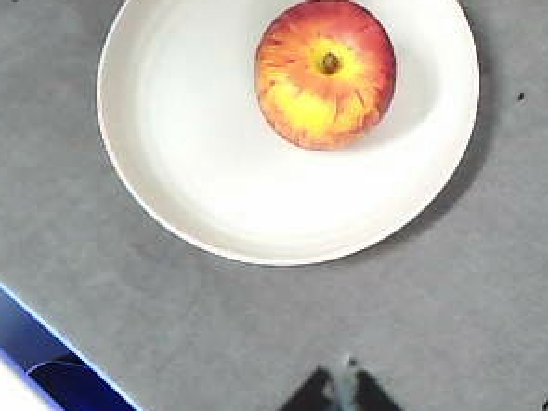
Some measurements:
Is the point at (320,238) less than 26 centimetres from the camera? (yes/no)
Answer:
no
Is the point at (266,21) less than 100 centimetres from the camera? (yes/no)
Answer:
yes
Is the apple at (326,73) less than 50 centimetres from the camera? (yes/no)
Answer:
yes
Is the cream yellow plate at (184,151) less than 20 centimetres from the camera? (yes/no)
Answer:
no
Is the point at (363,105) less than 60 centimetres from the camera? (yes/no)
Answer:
yes
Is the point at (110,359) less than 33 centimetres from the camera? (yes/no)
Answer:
no
